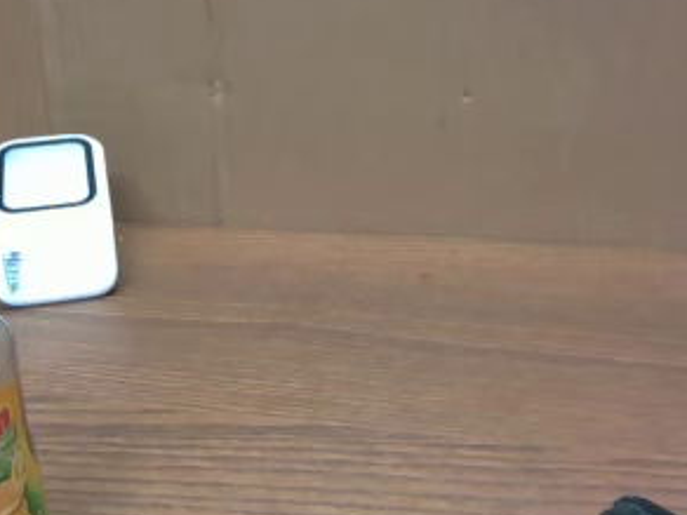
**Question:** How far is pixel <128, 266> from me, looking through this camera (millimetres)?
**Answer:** It's 580 millimetres away.

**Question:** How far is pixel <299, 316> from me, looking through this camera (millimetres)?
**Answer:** It's 518 millimetres away.

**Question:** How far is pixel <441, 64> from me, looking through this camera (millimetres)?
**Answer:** It's 578 millimetres away.

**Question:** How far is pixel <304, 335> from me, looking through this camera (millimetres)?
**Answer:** It's 496 millimetres away.

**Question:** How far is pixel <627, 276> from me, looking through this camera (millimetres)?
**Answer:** It's 581 millimetres away.

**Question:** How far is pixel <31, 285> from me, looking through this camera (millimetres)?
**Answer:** It's 506 millimetres away.

